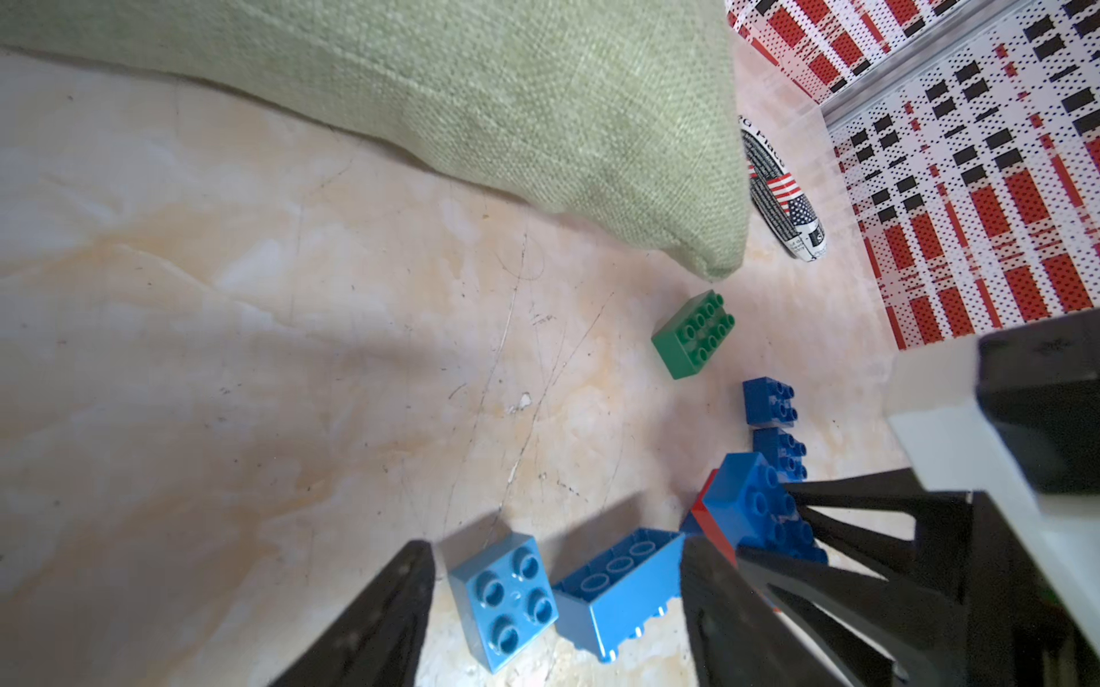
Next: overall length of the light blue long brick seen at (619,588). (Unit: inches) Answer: 2.7 inches.
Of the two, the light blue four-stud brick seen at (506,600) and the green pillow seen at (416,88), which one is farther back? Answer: The light blue four-stud brick.
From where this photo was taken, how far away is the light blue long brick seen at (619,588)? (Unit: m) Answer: 0.160 metres.
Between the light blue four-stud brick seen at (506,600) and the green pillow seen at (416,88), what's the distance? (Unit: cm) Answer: 16.0 centimetres.
